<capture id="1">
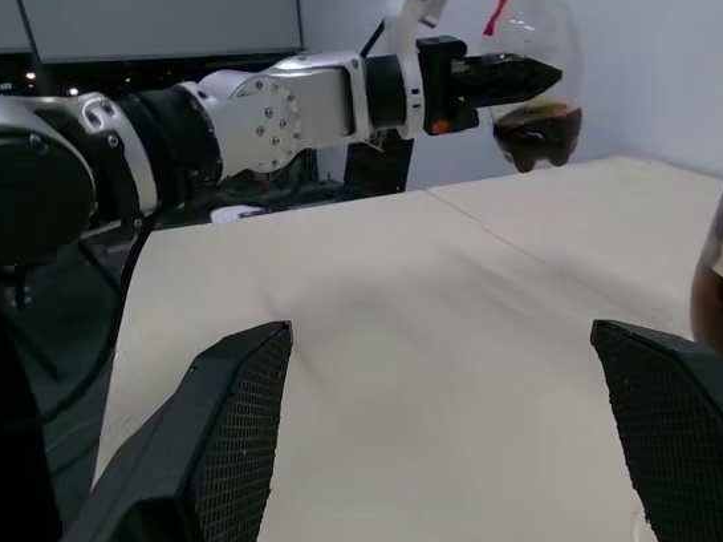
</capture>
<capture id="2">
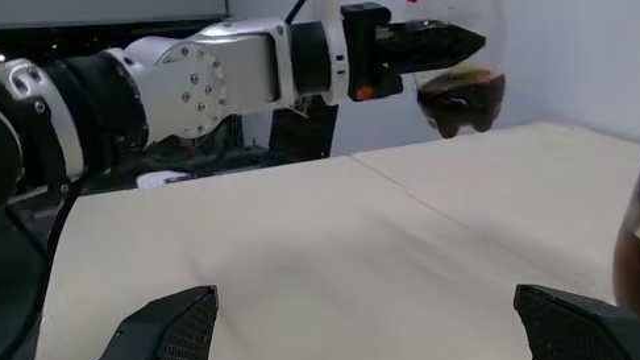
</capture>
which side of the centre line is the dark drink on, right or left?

Right

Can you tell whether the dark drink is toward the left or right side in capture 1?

Right

